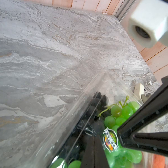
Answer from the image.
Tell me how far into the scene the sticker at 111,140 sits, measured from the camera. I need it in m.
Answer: Maybe 0.106 m.
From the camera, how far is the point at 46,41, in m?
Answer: It's 0.206 m away.
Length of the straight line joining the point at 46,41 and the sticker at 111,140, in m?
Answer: Best guess: 0.205 m.
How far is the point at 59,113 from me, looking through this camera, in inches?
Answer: I'd say 6.3 in.
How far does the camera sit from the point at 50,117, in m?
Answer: 0.152 m, roughly.
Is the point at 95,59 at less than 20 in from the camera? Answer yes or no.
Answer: yes
